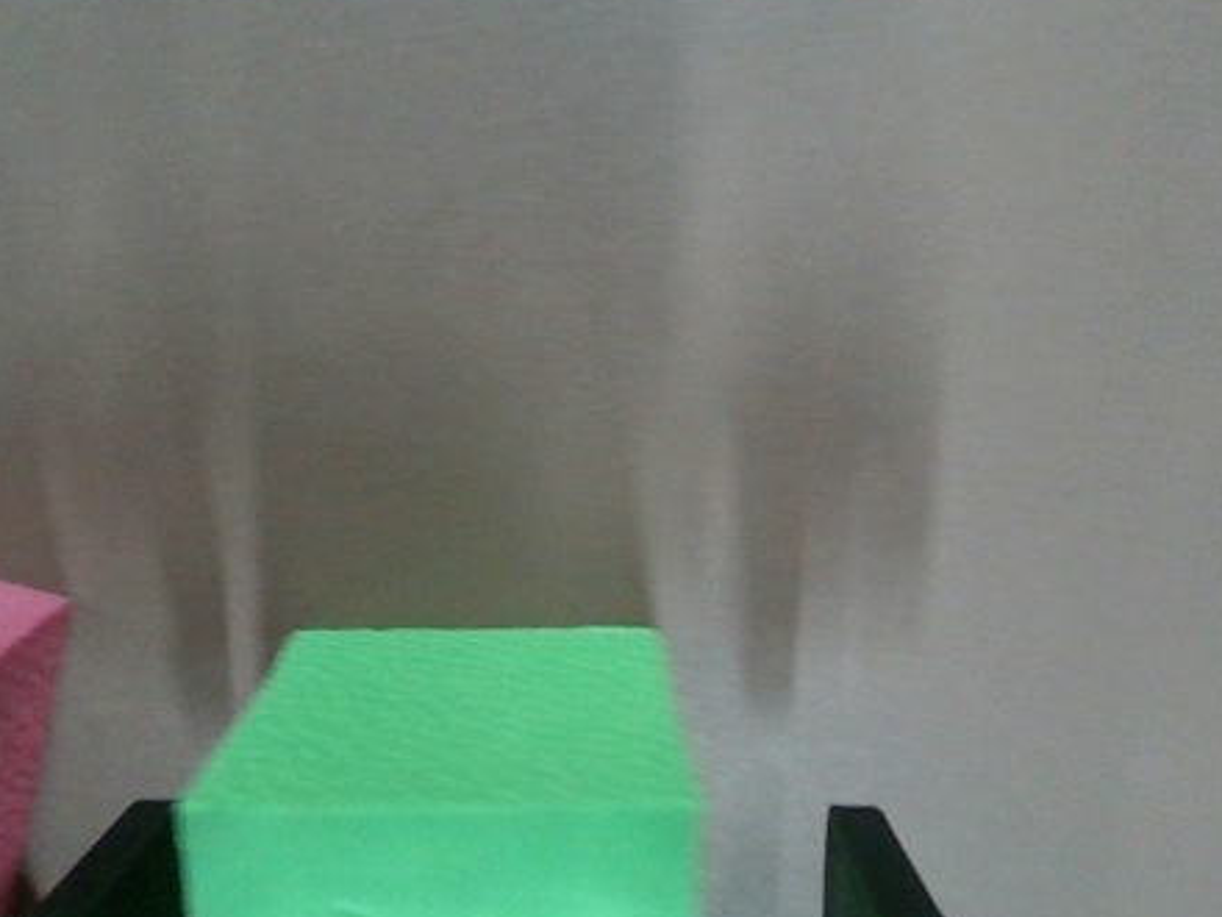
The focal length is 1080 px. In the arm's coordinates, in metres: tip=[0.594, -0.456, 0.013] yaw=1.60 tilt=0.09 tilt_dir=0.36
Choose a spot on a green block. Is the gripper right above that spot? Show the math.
Green block: pixel (442, 893)
Spot straight below the gripper: (507, 866)
Offset right in the picture ≈ -0.004 m
Offset up in the picture ≈ 0.025 m, ignoring height (the point only appears below the landing spot because of the viewpoint)
Picture right, in the arm's axes = (cos(yaw), sin(yaw)) = (cos(1.60), sin(1.60)) = (-0.029, 1.000)
Picture up, in the arm's axes = (-sin(yaw), cos(yaw)) = (-1.000, -0.029)
Move = offset right × picture right + offset up × picture up = -0.004 × (-0.029, 1.000) + 0.025 × (-1.000, -0.029) = (-0.025, -0.005) m
Goal = tip + move = (0.594, -0.456) + (-0.025, -0.005) = (0.569, -0.461) m
Length of the move = √((-0.025)² + (-0.005)²) = 0.025 m
Lined up (within 0.02 m)? 0.025 ≥ 0.02, so no
